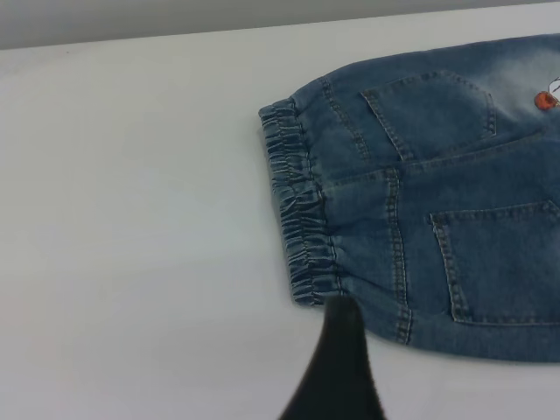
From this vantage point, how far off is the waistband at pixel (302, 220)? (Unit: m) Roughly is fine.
0.51 metres.
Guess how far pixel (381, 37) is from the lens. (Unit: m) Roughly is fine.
0.69 metres.
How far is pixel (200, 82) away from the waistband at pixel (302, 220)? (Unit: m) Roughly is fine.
0.24 metres.
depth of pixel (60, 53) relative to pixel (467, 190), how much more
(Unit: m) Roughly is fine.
0.15 metres.
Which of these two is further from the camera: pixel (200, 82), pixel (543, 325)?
Pixel (200, 82).
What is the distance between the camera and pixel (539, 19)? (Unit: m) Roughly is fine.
0.70 metres.
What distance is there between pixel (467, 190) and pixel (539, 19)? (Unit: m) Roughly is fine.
0.32 metres.
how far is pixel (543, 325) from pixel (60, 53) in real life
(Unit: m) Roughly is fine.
0.62 metres.
